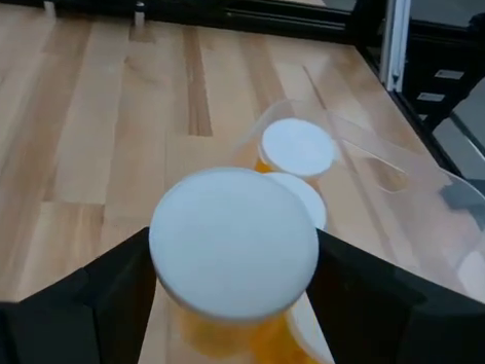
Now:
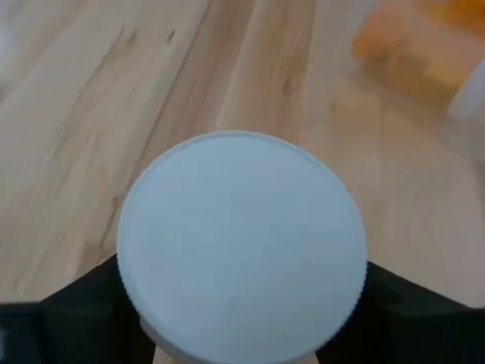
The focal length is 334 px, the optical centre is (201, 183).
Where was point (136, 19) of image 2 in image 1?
out of view
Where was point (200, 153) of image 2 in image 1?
moved
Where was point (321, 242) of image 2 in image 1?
moved
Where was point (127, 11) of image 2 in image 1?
out of view
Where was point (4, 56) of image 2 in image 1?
out of view
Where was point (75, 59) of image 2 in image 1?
out of view
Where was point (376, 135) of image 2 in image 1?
out of view
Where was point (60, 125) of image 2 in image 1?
out of view
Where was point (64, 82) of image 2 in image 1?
out of view
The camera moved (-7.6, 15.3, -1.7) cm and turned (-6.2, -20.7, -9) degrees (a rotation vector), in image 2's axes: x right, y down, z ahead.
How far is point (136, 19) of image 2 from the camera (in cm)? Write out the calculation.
Same point in image 1: out of view, so can't triangulate
Depth: about 25.0 cm
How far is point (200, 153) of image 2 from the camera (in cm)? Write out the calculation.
Same point in image 1: it moved, so can't triangulate
Depth: about 7.1 cm
